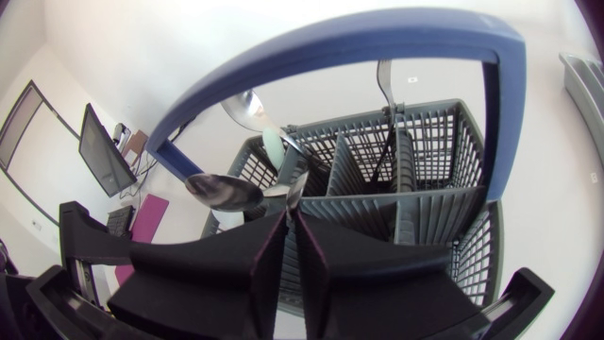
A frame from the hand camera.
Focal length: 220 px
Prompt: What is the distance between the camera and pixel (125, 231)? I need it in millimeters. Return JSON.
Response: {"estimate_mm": 558}

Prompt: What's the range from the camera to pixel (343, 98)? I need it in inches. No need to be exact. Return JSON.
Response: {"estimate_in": 16}

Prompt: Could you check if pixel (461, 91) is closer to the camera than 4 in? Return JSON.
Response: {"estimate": false}

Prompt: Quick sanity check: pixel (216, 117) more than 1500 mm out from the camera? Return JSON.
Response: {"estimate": false}

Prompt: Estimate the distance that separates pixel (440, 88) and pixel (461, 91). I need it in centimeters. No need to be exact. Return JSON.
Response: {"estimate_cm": 4}

